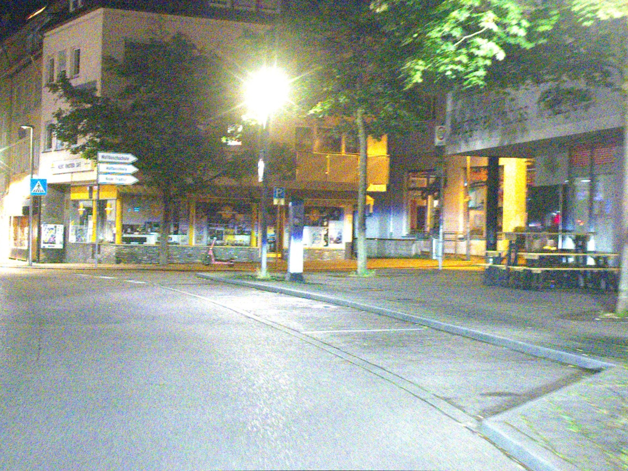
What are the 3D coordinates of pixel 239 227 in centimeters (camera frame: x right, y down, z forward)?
(-306, -30, 5507)

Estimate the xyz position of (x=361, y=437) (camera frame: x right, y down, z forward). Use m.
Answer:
(0.34, 1.42, 9.51)

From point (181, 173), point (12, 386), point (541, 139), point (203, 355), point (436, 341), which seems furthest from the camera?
point (181, 173)

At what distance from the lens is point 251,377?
13027 mm

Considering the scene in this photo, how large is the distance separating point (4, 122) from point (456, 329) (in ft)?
199

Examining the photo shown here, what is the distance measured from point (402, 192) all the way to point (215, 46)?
16910 millimetres

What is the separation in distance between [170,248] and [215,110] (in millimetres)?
7553

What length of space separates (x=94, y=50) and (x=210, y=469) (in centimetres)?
4638

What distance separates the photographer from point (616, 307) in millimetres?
22544

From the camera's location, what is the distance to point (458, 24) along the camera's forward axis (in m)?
16.0

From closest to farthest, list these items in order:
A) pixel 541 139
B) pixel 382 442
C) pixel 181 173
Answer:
pixel 382 442 < pixel 541 139 < pixel 181 173

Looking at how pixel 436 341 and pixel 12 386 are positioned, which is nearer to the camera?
pixel 12 386

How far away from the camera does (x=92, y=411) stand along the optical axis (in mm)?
10711

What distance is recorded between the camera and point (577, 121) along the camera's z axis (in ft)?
91.3

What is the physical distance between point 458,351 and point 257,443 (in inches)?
256

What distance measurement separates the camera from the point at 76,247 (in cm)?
5821

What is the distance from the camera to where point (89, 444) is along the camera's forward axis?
9.14 metres

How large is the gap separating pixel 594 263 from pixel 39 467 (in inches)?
828

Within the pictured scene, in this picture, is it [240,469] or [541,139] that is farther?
[541,139]

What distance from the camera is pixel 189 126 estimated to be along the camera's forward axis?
45.2 metres

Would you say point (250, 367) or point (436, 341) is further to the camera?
point (436, 341)

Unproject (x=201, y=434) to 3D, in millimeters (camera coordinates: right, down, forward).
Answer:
(-800, 1406, 9574)

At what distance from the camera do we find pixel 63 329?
732 inches
